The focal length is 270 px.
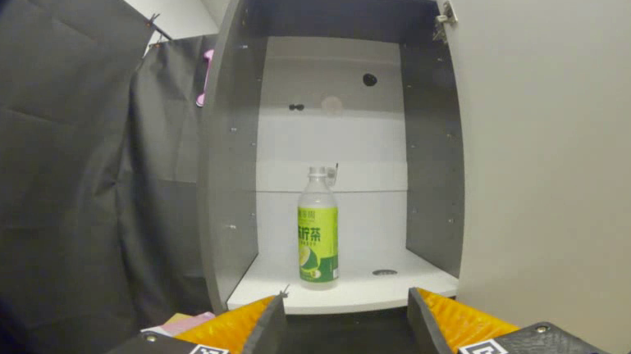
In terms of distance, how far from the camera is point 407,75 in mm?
600

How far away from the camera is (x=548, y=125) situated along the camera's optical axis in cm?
17.9

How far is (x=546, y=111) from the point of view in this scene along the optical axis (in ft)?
0.584

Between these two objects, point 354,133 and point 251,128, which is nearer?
point 251,128

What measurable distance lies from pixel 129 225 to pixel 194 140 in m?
0.515

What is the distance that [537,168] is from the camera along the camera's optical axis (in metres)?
0.201

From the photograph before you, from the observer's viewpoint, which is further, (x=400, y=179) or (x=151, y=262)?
(x=151, y=262)

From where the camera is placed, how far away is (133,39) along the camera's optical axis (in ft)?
3.030

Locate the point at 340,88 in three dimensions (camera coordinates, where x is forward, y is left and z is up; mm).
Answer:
(642, -63, 259)

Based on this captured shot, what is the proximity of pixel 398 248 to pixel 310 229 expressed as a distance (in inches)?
13.34

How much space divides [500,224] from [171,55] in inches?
59.33

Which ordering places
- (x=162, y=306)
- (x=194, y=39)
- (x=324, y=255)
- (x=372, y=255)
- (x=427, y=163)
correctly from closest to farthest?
(x=324, y=255), (x=427, y=163), (x=372, y=255), (x=162, y=306), (x=194, y=39)

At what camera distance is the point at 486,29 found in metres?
0.245

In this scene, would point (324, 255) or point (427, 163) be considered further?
point (427, 163)

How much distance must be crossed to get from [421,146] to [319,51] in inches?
15.71

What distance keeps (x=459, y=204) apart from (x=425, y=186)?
0.479 ft

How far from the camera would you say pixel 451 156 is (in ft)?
1.340

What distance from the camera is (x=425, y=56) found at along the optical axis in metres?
0.478

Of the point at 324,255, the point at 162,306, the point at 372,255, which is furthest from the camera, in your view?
the point at 162,306

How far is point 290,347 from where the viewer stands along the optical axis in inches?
17.84

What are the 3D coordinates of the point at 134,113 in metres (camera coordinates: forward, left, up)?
(0.979, 0.857, 0.310)

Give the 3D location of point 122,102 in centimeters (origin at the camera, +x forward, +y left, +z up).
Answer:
(93.8, 91.6, 36.3)

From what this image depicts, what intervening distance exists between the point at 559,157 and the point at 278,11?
0.606 meters
